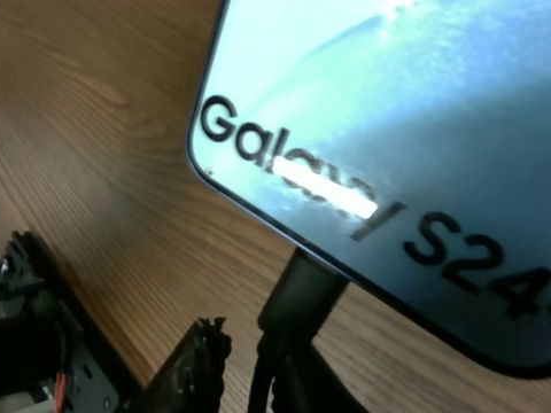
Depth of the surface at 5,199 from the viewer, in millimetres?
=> 471 mm.
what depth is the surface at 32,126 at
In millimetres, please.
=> 455 mm.
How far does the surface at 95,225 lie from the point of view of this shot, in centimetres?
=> 38.1 cm.
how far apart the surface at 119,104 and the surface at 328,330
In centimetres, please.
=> 30.3 cm.
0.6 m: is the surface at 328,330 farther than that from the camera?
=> No.
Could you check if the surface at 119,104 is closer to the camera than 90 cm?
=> Yes.
